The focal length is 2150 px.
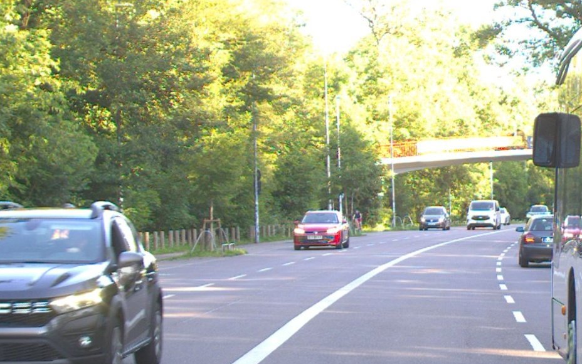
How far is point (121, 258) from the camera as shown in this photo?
67.1ft

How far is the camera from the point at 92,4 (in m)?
68.0

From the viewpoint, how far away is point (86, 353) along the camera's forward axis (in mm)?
17958

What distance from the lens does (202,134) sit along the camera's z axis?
6950 cm

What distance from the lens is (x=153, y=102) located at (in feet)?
223

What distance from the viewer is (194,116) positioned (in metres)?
71.9

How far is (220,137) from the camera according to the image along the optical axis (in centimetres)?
6978

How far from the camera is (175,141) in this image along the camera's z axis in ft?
229

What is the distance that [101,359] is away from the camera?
18.0m
